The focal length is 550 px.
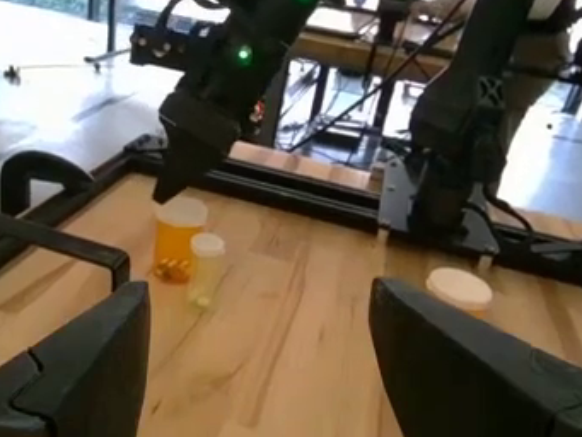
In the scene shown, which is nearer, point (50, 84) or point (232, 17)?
point (232, 17)

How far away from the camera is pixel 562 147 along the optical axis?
3.928m

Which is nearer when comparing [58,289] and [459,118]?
[58,289]

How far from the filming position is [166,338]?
0.415 metres

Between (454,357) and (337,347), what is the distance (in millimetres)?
379

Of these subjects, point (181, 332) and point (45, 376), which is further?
point (181, 332)

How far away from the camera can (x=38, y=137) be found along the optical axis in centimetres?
272.3

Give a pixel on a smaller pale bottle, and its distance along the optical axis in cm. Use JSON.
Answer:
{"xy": [207, 265], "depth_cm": 43.8}

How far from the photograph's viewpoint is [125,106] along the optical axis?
133.58 inches

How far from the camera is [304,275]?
536mm

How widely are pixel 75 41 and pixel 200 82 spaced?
435.6cm

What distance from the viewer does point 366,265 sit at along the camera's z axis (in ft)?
1.890

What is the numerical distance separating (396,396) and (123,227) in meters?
0.487

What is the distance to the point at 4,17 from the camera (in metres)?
4.331

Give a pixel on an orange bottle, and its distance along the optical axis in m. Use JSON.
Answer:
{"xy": [174, 238], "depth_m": 0.464}

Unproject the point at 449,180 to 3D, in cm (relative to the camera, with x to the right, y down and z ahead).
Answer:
(16.2, -4.1, 60.8)

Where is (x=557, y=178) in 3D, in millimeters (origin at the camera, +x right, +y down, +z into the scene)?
(1477, -229, 3353)

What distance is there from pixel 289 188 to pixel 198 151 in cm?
26.2

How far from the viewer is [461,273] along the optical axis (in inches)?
18.09
